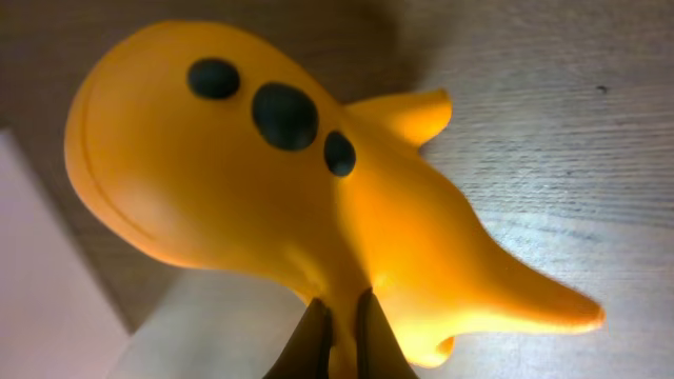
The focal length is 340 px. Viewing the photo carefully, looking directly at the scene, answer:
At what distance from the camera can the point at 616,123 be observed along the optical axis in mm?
150

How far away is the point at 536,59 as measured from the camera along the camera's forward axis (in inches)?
5.55

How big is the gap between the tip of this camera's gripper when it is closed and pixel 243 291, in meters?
0.167

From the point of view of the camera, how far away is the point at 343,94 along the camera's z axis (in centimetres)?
15.8

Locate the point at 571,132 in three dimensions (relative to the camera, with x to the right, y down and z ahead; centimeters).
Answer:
(10.8, -2.6, 15.5)

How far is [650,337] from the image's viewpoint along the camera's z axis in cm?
21.7

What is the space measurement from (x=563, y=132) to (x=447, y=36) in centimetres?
7.1

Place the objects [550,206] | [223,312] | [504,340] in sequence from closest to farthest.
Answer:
[550,206], [504,340], [223,312]

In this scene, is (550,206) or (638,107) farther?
(550,206)

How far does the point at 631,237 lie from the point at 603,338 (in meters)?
0.088

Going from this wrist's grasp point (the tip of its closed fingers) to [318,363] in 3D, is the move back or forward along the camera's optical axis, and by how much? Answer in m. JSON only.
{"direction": "back", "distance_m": 0.033}

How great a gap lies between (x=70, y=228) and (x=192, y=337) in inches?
4.98

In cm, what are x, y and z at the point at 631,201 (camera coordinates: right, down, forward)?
(14.8, 0.7, 16.9)

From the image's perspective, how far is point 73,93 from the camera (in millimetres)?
176

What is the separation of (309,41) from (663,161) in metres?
0.171

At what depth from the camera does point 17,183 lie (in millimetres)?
196

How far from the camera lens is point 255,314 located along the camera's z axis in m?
0.256

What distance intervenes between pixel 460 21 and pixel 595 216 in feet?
0.408

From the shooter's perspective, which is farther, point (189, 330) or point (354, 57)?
point (189, 330)

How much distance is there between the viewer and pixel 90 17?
154 millimetres

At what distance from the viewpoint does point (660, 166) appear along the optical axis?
0.158 metres

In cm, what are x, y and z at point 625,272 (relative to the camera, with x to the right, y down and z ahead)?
(16.6, 4.8, 19.3)

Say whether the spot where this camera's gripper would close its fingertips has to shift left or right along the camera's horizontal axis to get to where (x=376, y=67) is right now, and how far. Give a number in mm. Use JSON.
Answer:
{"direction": "right", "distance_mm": 19}

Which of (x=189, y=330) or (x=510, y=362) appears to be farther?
(x=189, y=330)

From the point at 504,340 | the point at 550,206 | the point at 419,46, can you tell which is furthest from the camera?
the point at 504,340

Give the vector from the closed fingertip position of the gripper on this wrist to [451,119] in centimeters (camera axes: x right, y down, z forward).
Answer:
(5.5, -6.7, 6.4)

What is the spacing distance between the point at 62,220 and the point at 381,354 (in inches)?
9.84
